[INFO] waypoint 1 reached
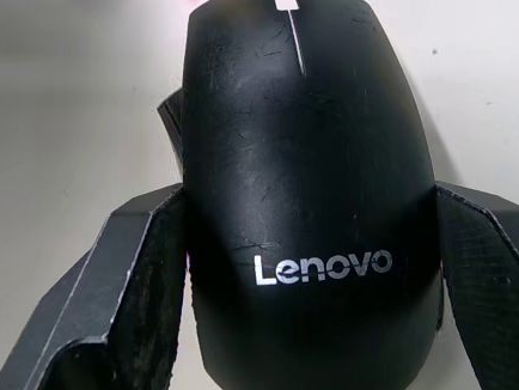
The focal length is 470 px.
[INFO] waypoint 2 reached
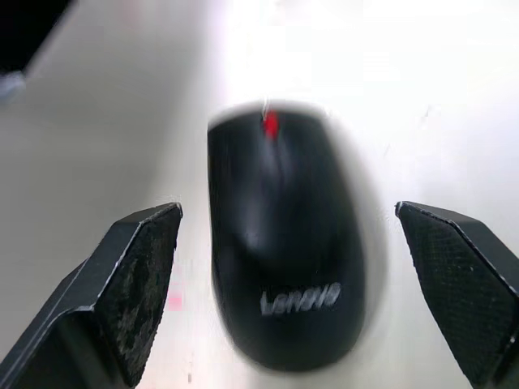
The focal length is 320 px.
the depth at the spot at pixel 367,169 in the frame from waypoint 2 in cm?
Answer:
16.5 centimetres
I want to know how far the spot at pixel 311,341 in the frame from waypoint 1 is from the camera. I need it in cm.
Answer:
8.4 centimetres
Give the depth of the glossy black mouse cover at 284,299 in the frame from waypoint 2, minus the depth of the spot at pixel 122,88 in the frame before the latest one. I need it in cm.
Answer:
-6.5 centimetres
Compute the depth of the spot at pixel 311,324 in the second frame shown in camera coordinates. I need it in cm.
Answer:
10.8 centimetres
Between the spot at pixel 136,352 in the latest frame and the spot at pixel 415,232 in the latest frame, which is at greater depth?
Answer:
the spot at pixel 415,232 in the latest frame
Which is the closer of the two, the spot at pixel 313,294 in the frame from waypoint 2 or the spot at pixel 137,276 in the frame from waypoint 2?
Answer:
the spot at pixel 137,276 in the frame from waypoint 2
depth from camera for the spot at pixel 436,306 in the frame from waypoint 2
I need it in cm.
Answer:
8.0 centimetres
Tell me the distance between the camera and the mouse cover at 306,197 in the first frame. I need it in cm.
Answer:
8.6 centimetres
